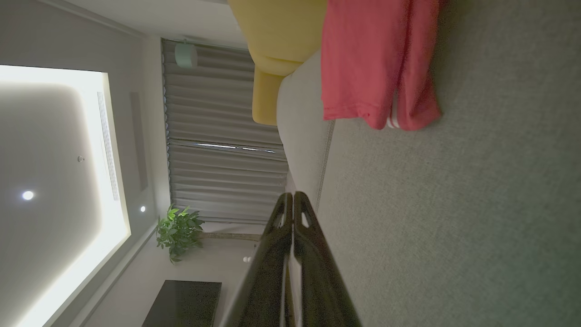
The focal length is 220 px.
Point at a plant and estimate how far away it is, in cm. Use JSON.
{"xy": [178, 230], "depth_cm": 323.2}
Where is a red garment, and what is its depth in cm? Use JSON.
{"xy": [378, 31], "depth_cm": 16.0}
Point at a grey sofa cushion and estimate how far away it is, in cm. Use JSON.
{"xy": [305, 132], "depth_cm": 69.0}
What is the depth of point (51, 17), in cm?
169.4
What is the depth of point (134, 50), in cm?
287.2
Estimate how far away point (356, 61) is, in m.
0.197
